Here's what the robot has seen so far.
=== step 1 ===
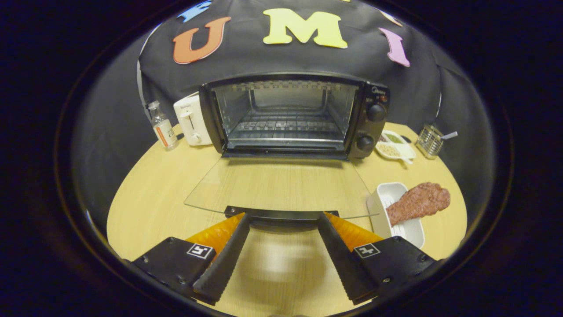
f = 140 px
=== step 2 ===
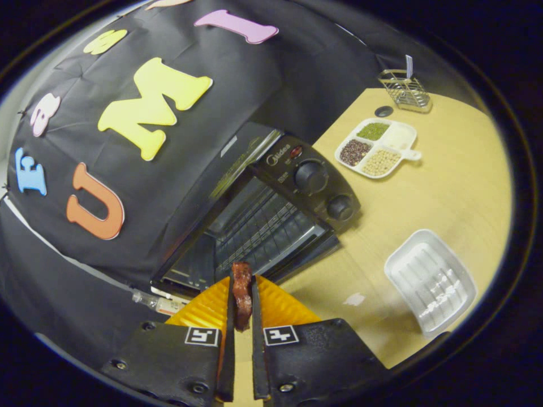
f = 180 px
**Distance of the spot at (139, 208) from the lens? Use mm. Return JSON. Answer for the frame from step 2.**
{"answer_mm": 522}

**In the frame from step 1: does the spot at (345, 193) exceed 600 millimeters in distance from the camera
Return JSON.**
{"answer": false}

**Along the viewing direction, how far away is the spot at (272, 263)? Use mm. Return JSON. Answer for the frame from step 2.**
{"answer_mm": 298}

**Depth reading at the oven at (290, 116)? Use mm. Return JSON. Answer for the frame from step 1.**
{"answer_mm": 389}

